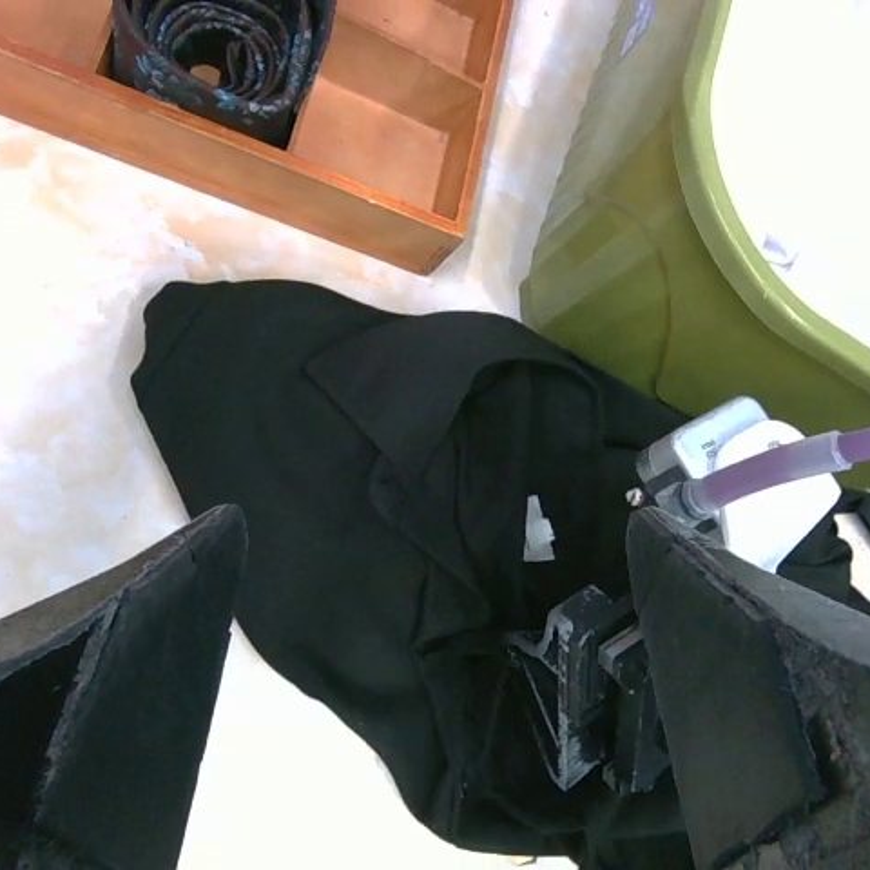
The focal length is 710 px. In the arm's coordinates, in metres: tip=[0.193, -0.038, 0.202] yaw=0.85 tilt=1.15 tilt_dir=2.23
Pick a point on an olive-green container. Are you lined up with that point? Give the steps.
Olive-green container: at (651, 281)
Going straight down, the gripper lands at: (283, 570)
Error right in the picture ≈ 0.123 m
Error up in the picture ≈ 0.112 m
Picture right, in the arm's axes = (cos(yaw), sin(yaw)) = (cos(0.85), sin(0.85)) = (0.660, 0.751)
Picture up, in the arm's axes = (-sin(yaw), cos(yaw)) = (-0.751, 0.660)
Move = error right × picture right + error up × picture up = 0.123 × (0.660, 0.751) + 0.112 × (-0.751, 0.660) = (-0.003, 0.166) m
Target = tip + move = (0.193, -0.038) + (-0.003, 0.166) = (0.190, 0.128) m
Length of the move = √((-0.003)² + 0.166²) = 0.166 m
Lined up (within 0.02 m)? 0.166 ≥ 0.02, so no
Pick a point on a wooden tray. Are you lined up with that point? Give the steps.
Wooden tray: at (377, 173)
Going straight down, the gripper lands at: (283, 570)
Error right in the picture ≈ 0.040 m
Error up in the picture ≈ 0.209 m
Picture right, in the arm's axes = (cos(yaw), sin(yaw)) = (cos(0.85), sin(0.85)) = (0.660, 0.751)
Picture up, in the arm's axes = (-sin(yaw), cos(yaw)) = (-0.751, 0.660)
Move = error right × picture right + error up × picture up = 0.040 × (0.660, 0.751) + 0.209 × (-0.751, 0.660) = (-0.131, 0.168) m
Target = tip + move = (0.193, -0.038) + (-0.131, 0.168) = (0.062, 0.130) m
Length of the move = √((-0.131)² + 0.168²) = 0.213 m
Lined up (within 0.02 m)? 0.213 ≥ 0.02, so no
